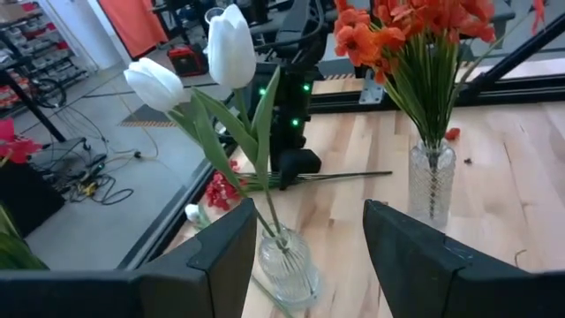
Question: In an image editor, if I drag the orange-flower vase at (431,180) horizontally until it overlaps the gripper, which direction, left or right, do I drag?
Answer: left

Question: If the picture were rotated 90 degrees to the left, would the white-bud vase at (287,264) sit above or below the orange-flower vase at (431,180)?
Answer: below

